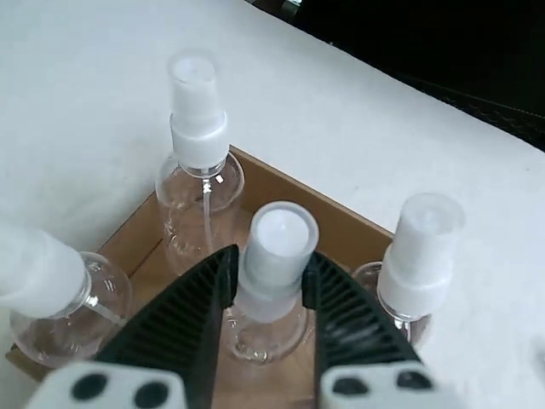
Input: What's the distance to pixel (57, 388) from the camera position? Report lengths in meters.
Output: 0.071 m.
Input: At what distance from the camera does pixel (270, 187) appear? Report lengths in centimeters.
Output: 26.1 cm.
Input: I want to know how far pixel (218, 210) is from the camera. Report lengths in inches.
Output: 7.5 in.
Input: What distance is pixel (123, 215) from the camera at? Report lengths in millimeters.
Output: 264 mm.
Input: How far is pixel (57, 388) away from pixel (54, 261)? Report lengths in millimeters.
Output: 47 mm.
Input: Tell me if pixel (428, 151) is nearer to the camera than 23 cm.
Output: No.
